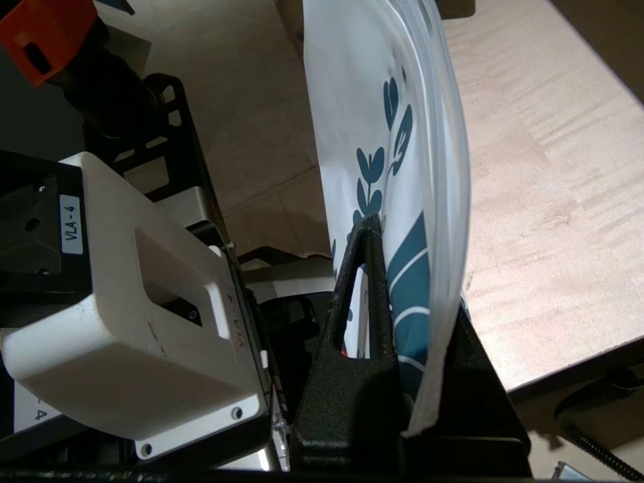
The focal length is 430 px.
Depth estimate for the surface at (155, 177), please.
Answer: The surface at (155, 177) sits about 22.9 inches away.
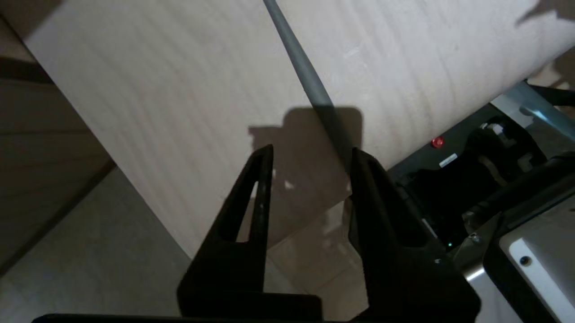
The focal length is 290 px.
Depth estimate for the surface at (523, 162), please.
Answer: The surface at (523, 162) sits about 26.8 inches away.
